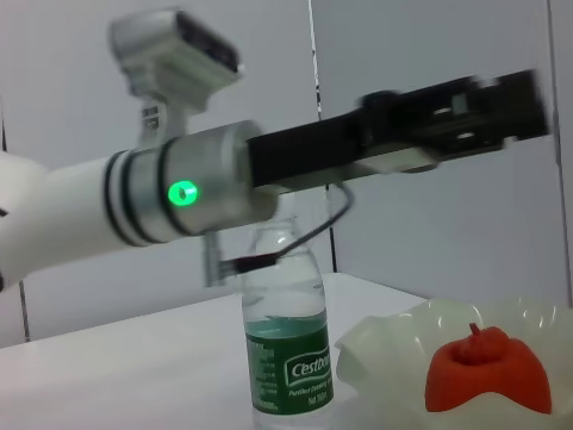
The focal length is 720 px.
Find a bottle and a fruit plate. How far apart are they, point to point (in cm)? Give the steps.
Bottle: pixel (282, 295), depth ≈ 50.7 cm
Fruit plate: pixel (385, 351), depth ≈ 58.7 cm
Offset in the image plane ≈ 10.2 cm
Depth offset = 58.7 - 50.7 = 8.0 cm
Straight-line distance = √(offset in the image plane² + depth offset²) = √(10.2² + 8.0²) = 13.0 cm
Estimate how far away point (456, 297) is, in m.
0.803
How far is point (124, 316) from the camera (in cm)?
92.2
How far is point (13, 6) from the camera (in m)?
0.857
